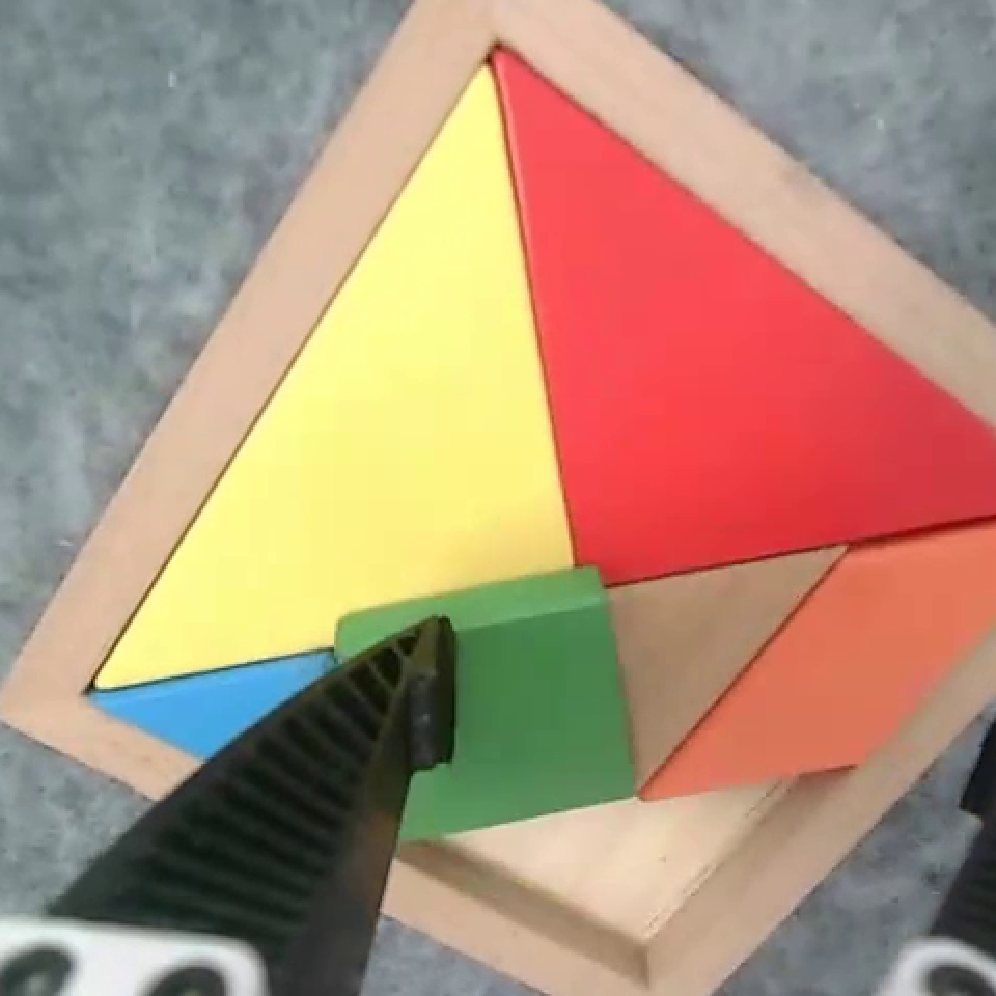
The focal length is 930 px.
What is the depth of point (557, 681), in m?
0.129
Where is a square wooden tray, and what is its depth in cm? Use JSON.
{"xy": [631, 897], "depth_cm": 15.7}
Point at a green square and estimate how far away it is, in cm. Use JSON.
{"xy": [544, 725], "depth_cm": 13.2}
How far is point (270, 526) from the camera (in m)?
0.127
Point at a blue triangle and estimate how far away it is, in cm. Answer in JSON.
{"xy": [198, 714], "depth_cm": 13.4}
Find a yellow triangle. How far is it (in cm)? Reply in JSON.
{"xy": [397, 476], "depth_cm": 12.5}
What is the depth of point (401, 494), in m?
0.126
